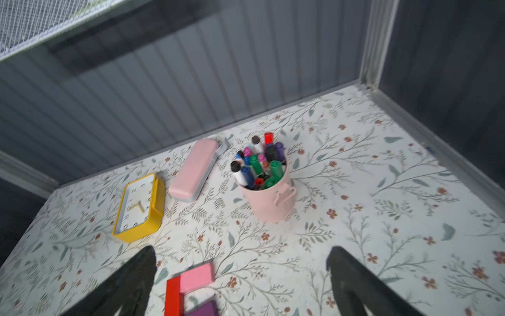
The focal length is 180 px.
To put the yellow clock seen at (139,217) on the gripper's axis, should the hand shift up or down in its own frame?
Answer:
Down.
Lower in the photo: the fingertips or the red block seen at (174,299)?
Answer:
The red block seen at (174,299).
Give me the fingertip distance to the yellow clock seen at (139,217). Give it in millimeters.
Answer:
428 mm.
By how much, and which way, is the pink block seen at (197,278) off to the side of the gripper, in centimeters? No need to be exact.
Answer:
Left by 9 cm.
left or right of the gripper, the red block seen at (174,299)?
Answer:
Left.
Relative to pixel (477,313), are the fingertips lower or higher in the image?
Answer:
Higher.
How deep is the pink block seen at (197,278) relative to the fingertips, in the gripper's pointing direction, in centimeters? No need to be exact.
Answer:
13 cm.
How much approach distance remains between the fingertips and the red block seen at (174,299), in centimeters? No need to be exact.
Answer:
11 cm.
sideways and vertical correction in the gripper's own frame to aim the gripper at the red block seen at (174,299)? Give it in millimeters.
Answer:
Left by 124 mm, down by 257 mm.
